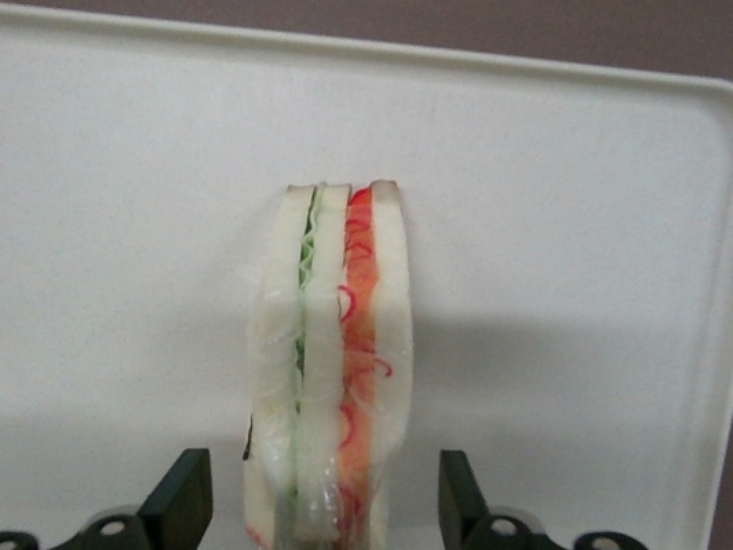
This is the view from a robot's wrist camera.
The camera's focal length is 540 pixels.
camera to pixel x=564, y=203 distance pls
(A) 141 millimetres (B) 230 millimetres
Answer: (B) 230 millimetres
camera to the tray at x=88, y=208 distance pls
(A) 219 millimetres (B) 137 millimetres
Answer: (A) 219 millimetres
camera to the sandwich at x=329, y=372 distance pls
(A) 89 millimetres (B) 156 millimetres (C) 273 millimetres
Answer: (B) 156 millimetres
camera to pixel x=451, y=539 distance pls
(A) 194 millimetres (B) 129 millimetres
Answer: (B) 129 millimetres
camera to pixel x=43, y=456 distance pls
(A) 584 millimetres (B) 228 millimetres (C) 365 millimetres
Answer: (B) 228 millimetres
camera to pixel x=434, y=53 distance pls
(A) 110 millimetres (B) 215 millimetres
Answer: (B) 215 millimetres
